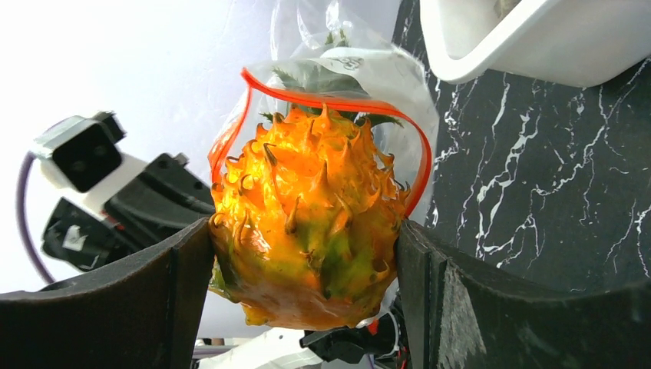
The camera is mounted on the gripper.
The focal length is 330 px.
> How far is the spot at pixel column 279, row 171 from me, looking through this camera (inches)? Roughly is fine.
Somewhere near 5 in.
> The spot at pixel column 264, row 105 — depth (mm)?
Maybe 164 mm.
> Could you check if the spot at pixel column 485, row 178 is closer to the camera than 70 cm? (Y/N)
Y
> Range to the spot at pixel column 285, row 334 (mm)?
That's 465 mm.
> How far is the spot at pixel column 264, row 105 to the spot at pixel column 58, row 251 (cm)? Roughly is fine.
26 cm
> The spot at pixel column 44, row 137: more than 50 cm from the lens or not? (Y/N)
N
